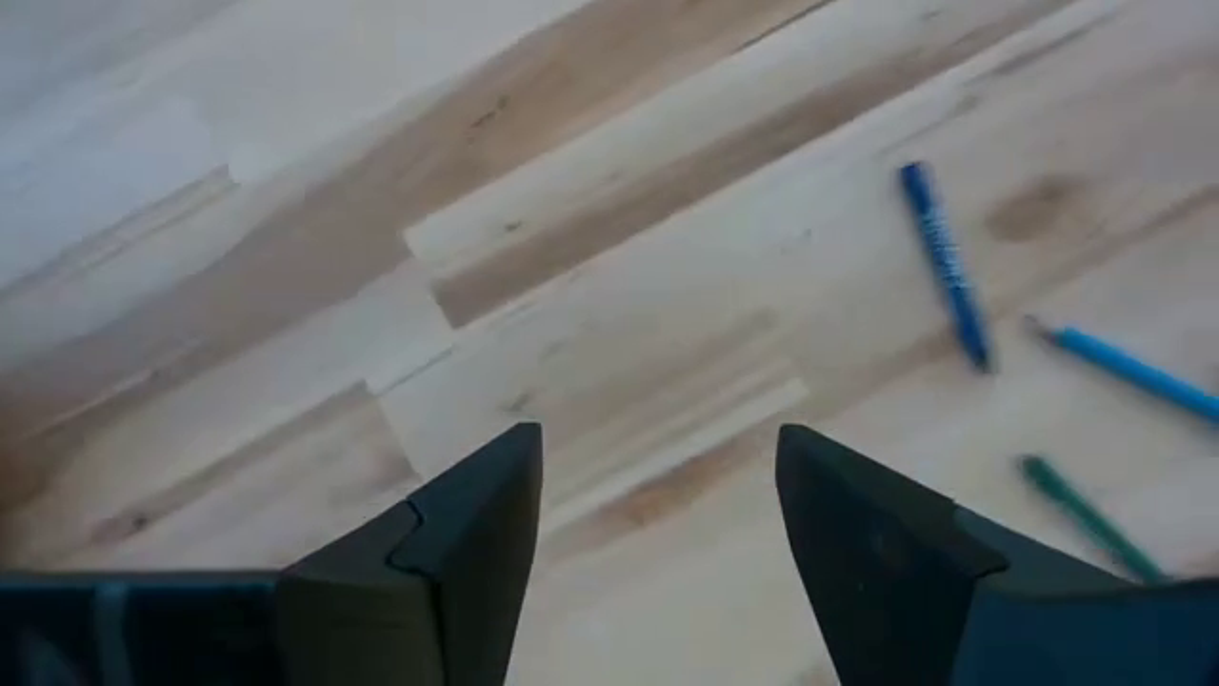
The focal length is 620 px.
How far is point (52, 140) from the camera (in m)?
0.24
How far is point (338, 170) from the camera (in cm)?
24.1
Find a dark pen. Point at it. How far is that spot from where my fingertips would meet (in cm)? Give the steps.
Where the fingertips would meet: at (671, 456), depth ≈ 11.0 cm
Dark pen: at (917, 172), depth ≈ 23.9 cm
Ahead = object depth − fingertip depth = 23.9 − 11.0 = 12.9 cm
Right of the fingertips ≈ 10.8 cm
Down from the fingertips ≈ -8.8 cm
Distance = √(ahead² + right² + down²) = √(12.9² + 10.8² + (-8.8)²) = 19.0 cm
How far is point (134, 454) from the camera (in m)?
0.24
